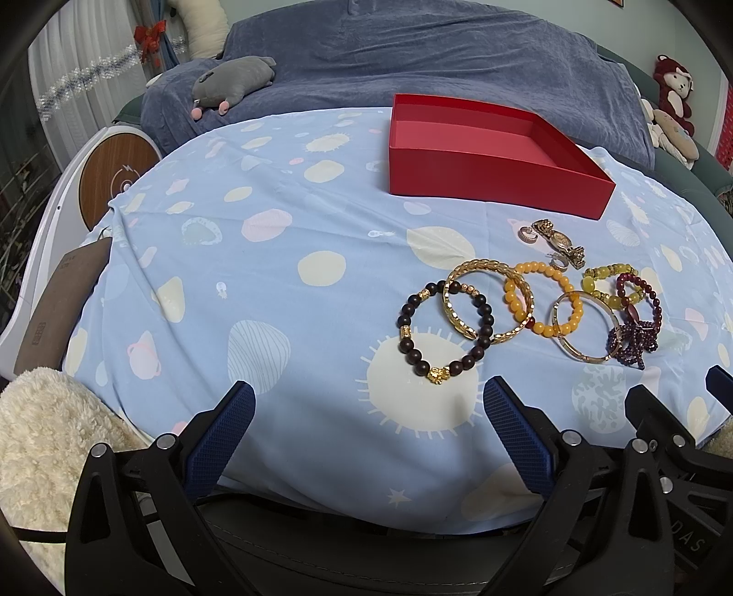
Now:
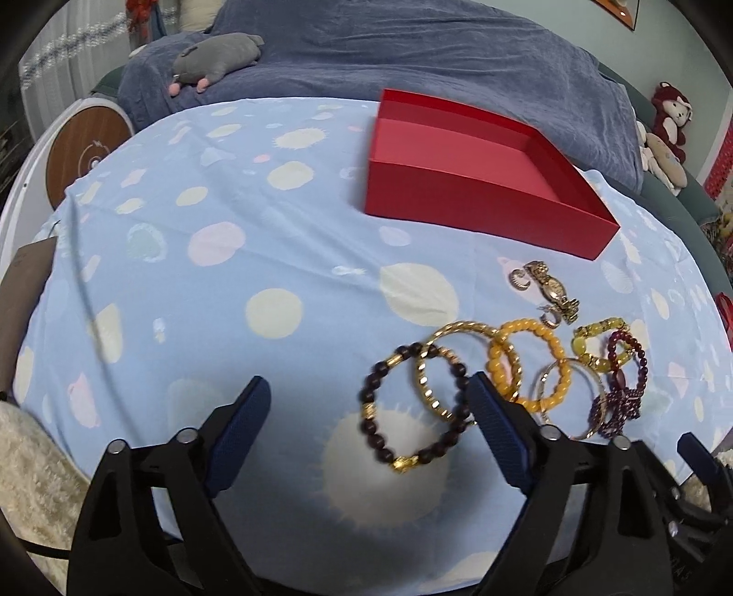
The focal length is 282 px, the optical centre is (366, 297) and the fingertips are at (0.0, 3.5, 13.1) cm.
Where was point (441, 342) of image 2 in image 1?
[462, 280]
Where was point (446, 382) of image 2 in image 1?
[470, 309]
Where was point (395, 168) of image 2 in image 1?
[412, 151]
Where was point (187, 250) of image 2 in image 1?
[241, 232]
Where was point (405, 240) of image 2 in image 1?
[426, 210]
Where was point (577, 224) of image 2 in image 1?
[576, 186]
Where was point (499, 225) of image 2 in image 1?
[507, 195]
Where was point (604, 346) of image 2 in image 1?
[613, 286]
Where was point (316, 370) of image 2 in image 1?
[360, 306]
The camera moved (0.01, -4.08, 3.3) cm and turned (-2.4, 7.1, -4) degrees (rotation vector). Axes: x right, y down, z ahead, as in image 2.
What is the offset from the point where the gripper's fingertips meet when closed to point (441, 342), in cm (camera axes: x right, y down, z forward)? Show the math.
In image 1: (462, 280)
Lens distortion: small
Without the rotation = (462, 280) rotated by (2.4, -7.1, 4) degrees = (426, 274)
Disparity in y = 274 − 342 = -68 px
Pixels from centre = 274 − 297 = -23 px
Depth = (focal length × move down − pixels from centre × move ahead) ÷ disparity = (282 × (-4.08) − (-23) × 3.3) ÷ (-68) = (-1150.56 − (-75.9)) ÷ (-68) = -1074.66 ÷ (-68) = 15.8 cm
Right of the camera = (x − centre x) × depth ÷ focal length = (441 − 366) × 15.8 ÷ 282 = 4.2 cm
Down from the camera = (y − centre y) × depth ÷ focal length = (342 − 297) × 15.8 ÷ 282 = 2.5 cm
Offset = (right, down, depth) − fingertips = (4.2, 2.5, 15.8) − (0.0, 3.5, 13.1) = (4.2, -1.0, 2.7) cm
Would the fingertips close on that exact spot? no
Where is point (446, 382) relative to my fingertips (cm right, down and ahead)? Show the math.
In image 1: (470, 309)
Lens distortion: small
Without the rotation = (470, 309) rotated by (2.4, -7.1, 4) degrees = (431, 303)
Disparity in y = 303 − 382 = -79 px
Pixels from centre = 303 − 297 = 6 px
Depth = (focal length × move down − pixels from centre × move ahead) ÷ disparity = (282 × (-4.08) − 6 × 3.3) ÷ (-79) = (-1150.56 − 19.8) ÷ (-79) = -1170.36 ÷ (-79) = 14.8 cm
Right of the camera ≈ 4.5 cm
Down from the camera ≈ 4.7 cm
Offset = (right, down, depth) − fingertips = (4.5, 4.7, 14.8) − (0.0, 3.5, 13.1) = (4.5, 1.2, 1.7) cm
Would the fingertips close on that exact spot? maybe
